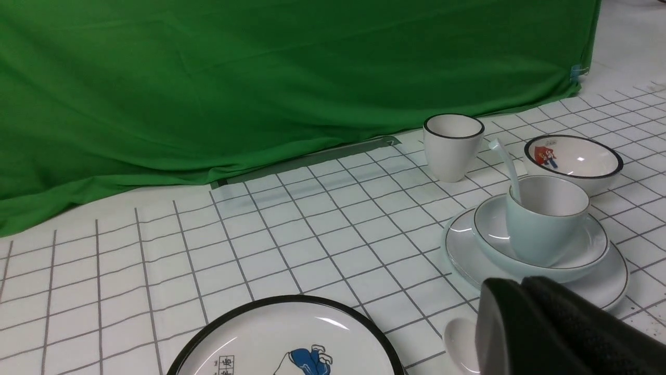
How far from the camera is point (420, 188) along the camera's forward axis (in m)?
0.633

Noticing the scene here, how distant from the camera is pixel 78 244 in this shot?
55.1 cm

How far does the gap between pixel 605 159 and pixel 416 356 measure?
0.377 meters

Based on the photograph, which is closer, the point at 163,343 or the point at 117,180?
the point at 163,343

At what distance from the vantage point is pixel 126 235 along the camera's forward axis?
0.562 m

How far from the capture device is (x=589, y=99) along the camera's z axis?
86.5 cm

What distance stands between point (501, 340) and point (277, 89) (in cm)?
60.0

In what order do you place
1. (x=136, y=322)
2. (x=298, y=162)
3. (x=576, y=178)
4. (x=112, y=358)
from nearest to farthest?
(x=112, y=358)
(x=136, y=322)
(x=576, y=178)
(x=298, y=162)

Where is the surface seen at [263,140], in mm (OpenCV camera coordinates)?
(-104, -77, 689)

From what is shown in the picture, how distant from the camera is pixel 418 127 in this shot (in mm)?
778

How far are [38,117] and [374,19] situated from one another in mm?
456

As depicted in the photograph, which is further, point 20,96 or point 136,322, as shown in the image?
point 20,96

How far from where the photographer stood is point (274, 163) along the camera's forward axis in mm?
687

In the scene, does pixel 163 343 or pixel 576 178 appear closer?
pixel 163 343

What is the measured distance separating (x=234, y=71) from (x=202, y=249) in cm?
24.4

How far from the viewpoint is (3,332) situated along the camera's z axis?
17.49 inches

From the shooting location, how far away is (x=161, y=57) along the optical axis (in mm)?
586

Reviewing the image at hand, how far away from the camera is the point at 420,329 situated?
1.424 feet

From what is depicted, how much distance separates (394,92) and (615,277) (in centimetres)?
40.8

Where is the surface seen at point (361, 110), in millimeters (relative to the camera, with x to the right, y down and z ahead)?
(42, -129, 726)

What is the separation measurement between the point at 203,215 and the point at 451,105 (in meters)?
0.451

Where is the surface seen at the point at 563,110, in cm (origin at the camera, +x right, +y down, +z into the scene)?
(40.2, -14.6, 82.9)

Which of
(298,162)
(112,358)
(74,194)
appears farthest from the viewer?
(298,162)
